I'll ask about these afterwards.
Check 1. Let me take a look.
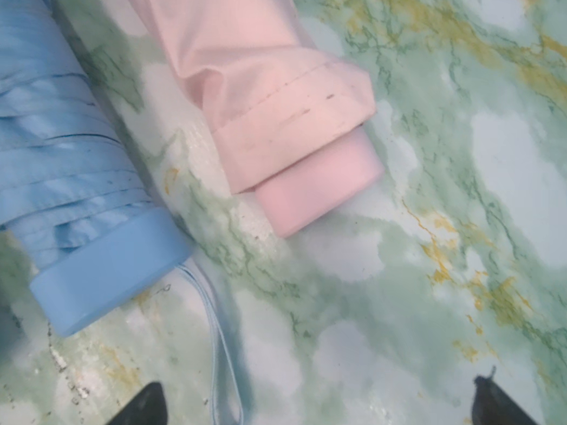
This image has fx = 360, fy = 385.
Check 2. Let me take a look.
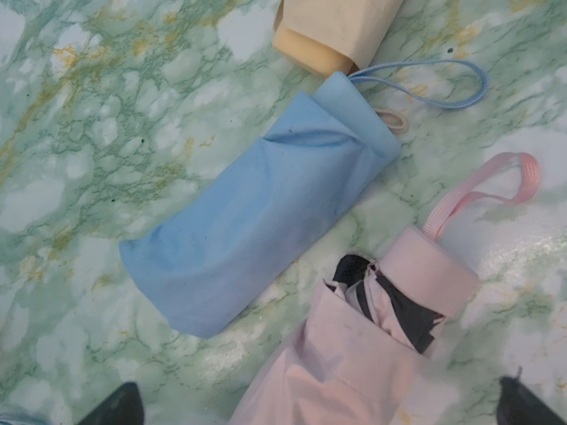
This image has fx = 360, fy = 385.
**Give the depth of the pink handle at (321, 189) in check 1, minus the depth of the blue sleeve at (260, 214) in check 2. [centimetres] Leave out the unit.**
-3.7

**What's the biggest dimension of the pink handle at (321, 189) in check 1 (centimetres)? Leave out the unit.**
5.2

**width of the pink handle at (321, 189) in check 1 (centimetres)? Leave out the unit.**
2.3

